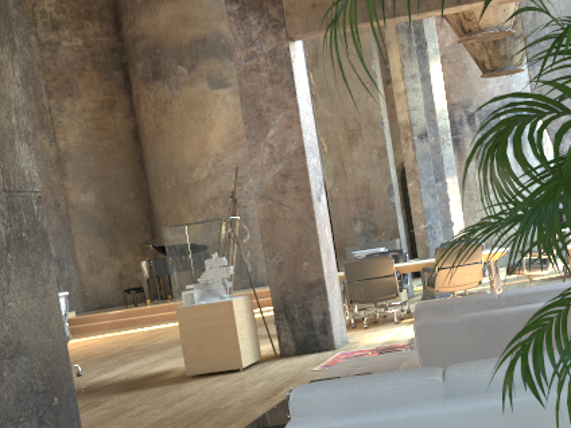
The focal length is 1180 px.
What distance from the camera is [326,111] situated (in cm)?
1962

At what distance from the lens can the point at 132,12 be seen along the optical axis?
2794cm

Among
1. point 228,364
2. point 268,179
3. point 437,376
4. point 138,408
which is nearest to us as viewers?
point 437,376

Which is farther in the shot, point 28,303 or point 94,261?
point 94,261

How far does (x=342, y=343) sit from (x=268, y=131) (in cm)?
243

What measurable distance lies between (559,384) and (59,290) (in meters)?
24.7

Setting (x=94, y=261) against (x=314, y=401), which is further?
(x=94, y=261)

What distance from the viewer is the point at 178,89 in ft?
88.9

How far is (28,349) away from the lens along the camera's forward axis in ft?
18.8

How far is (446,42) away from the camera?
25602 millimetres

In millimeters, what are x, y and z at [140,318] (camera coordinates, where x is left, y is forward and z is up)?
(2962, 24603, -2165)

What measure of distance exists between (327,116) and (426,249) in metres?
2.88

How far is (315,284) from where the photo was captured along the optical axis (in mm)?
12575

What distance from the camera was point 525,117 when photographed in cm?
286

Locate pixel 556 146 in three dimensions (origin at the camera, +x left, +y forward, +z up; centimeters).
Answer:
(-62, 269, 16)

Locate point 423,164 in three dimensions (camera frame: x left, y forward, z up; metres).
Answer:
(-2.15, 18.44, 0.76)

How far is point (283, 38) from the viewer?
41.4 feet

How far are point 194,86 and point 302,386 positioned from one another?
76.5ft

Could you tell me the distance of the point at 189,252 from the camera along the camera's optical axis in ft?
132

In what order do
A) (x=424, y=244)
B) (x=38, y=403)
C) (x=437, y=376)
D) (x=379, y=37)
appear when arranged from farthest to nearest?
(x=379, y=37) → (x=424, y=244) → (x=38, y=403) → (x=437, y=376)

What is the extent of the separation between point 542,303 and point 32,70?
22016 millimetres

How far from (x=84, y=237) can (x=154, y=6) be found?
5.49m
